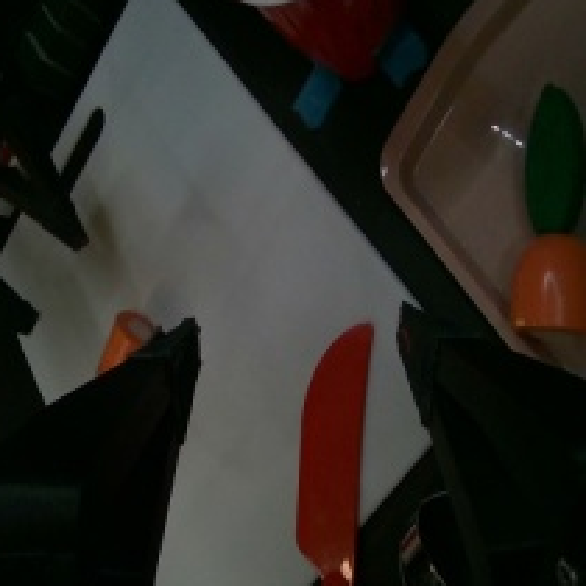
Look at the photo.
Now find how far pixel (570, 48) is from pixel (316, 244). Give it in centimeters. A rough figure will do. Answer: about 18 cm
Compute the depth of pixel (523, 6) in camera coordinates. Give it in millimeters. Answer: about 276 mm
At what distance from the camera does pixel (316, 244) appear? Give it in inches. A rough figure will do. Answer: about 13 in
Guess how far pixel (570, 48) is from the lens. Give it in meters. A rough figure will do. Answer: about 0.27 m
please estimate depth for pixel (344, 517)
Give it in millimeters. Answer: about 292 mm
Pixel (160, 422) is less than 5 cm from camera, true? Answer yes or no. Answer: no
